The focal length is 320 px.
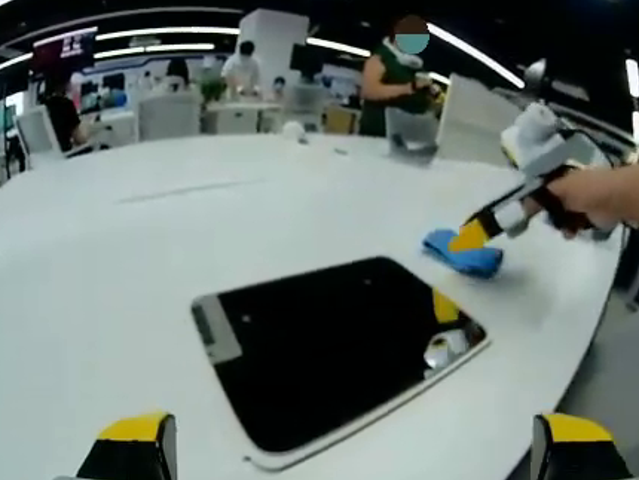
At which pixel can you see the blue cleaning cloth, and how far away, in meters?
[474, 260], 0.366 meters

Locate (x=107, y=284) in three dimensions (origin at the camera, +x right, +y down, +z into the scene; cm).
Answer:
(-21.9, 3.8, 27.0)

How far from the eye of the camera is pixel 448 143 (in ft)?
4.04

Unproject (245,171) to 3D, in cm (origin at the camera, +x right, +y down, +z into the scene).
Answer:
(-16.1, -15.1, 66.9)

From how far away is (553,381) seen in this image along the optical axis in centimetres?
20.7

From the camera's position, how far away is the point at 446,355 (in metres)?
0.23

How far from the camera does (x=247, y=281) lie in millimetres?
302

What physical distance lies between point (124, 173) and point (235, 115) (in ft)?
7.93

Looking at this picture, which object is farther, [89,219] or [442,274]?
[89,219]

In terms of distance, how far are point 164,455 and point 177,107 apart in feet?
6.74

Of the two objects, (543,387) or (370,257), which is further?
(370,257)

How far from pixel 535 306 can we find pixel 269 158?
69.4 cm

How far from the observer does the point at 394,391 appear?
195mm

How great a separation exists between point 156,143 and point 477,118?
1324 mm

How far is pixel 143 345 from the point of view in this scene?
0.21 metres

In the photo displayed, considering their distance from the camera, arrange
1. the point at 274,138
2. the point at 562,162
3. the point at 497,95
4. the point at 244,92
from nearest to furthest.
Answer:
the point at 562,162
the point at 274,138
the point at 497,95
the point at 244,92

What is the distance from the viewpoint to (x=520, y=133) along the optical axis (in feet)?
0.93

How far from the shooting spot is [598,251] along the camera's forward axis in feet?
1.86

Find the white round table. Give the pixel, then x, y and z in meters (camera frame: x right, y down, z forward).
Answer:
(76, 287), at (-0.258, 0.039, 0.258)

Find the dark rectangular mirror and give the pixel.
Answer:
(326,346)
